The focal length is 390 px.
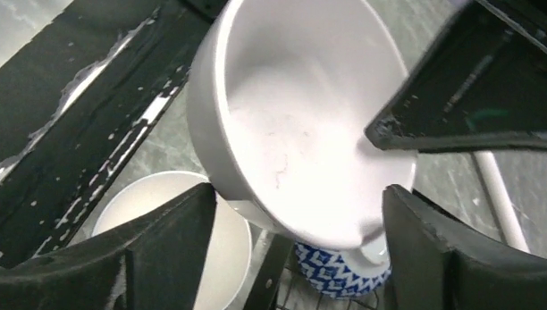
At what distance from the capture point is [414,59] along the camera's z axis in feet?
1.890

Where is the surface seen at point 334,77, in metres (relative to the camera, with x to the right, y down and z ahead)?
(0.031, -0.039, 0.193)

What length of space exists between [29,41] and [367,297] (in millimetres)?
406

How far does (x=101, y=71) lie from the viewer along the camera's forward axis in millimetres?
367

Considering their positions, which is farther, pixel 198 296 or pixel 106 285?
pixel 198 296

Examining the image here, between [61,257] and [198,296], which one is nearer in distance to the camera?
[61,257]

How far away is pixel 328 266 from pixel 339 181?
0.195m

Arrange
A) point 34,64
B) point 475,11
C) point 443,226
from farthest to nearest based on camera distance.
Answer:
1. point 34,64
2. point 475,11
3. point 443,226

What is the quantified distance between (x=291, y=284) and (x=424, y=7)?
1.640 feet

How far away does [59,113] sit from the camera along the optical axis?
1.123ft

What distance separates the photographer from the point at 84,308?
67 mm

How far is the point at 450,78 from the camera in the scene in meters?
0.160

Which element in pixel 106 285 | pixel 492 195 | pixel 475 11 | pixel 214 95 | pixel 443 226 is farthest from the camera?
pixel 492 195

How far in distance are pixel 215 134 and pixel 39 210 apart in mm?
265

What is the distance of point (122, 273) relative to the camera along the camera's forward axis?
0.079 m

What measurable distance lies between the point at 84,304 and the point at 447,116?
0.148 m

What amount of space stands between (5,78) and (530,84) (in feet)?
1.212

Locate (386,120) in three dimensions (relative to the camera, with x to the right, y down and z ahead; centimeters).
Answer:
(5.5, -1.7, 18.2)

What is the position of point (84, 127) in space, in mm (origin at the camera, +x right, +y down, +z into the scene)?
(-162, -24, 351)

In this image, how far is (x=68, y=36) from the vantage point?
36.1cm

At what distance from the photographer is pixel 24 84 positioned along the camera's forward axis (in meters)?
0.337

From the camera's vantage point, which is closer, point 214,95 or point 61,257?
point 61,257

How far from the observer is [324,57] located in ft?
0.618
